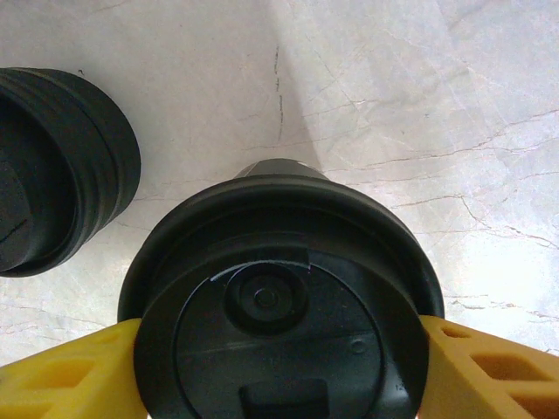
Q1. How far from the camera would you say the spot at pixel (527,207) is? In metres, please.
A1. 0.188 metres

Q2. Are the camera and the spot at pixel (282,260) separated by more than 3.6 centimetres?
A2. Yes

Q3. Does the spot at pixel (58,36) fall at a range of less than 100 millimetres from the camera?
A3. No

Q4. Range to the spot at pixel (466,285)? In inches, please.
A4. 8.2 inches

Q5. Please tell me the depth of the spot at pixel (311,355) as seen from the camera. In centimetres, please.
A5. 7.8 centimetres

